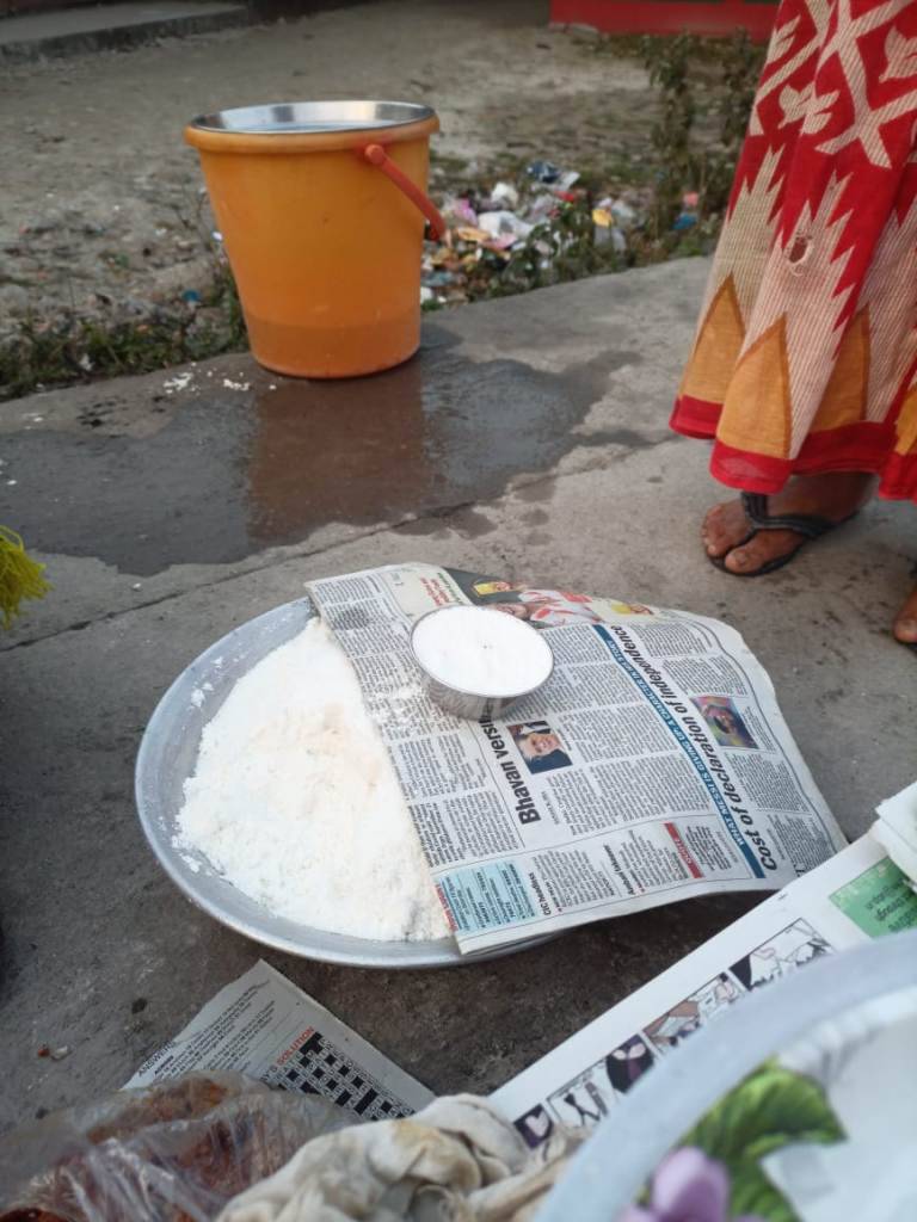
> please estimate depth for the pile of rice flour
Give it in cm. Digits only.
84.9
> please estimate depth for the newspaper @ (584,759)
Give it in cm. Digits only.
88.0
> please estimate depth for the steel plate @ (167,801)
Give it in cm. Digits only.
84.8
